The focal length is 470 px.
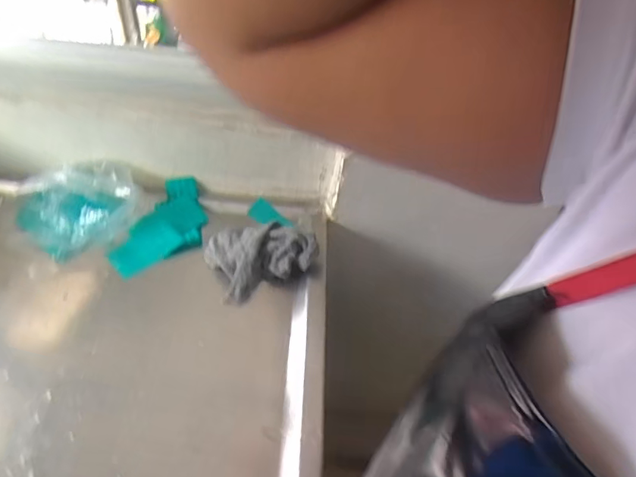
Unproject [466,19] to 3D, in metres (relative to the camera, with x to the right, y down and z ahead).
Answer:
(0.051, -0.076, 0.162)

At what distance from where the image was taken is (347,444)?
1060mm

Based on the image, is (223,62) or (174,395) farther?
(174,395)

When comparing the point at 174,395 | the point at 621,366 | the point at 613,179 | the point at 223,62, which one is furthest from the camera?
the point at 174,395

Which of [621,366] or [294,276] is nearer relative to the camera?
[621,366]

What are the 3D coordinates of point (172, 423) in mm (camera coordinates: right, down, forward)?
(-136, 172, 436)

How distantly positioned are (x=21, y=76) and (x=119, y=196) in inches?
6.67

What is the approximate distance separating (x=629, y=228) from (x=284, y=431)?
0.359m

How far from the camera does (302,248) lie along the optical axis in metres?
0.549

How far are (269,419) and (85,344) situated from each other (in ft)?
0.665

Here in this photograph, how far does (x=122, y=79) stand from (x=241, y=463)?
0.426 metres

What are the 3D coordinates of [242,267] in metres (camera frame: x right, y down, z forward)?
(-0.086, 0.033, 0.533)

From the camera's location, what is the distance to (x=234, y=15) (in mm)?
175

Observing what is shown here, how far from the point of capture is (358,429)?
3.453ft

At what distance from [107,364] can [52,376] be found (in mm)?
50

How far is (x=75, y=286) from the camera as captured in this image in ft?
1.718

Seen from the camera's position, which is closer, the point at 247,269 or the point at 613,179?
the point at 613,179

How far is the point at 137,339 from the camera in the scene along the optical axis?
48.5 centimetres

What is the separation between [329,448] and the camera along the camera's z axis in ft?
3.427

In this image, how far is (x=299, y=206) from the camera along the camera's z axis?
637 mm

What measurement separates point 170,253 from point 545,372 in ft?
1.560

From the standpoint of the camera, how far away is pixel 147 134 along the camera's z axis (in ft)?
1.881

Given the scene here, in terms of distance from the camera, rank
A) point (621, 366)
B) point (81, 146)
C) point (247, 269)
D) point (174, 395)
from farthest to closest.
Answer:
1. point (81, 146)
2. point (247, 269)
3. point (174, 395)
4. point (621, 366)
